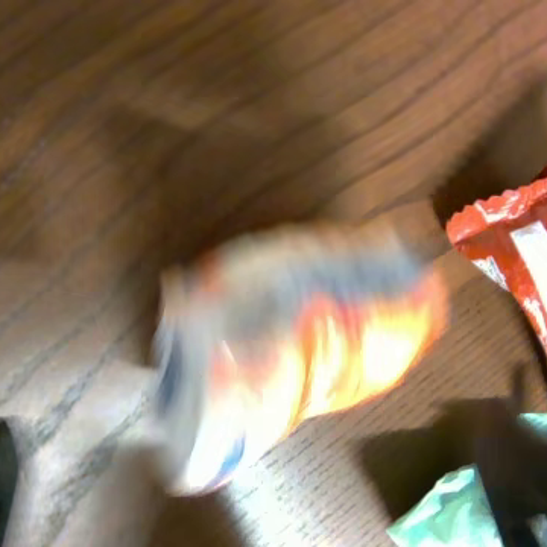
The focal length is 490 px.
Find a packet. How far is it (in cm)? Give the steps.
Position in the image: (304, 313)
Edge pixels: (225, 247), (322, 414)
Apparent size = √((322 − 225)² + (414 − 247)²) = 193 px
Real size ≈ 5.6 cm
Distance from the camera = focal length × real size / apparent size = 490 × 5.6 / 193 = 14.2 cm
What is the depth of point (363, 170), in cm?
15.4
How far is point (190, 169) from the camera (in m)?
0.14
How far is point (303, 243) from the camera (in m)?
0.14
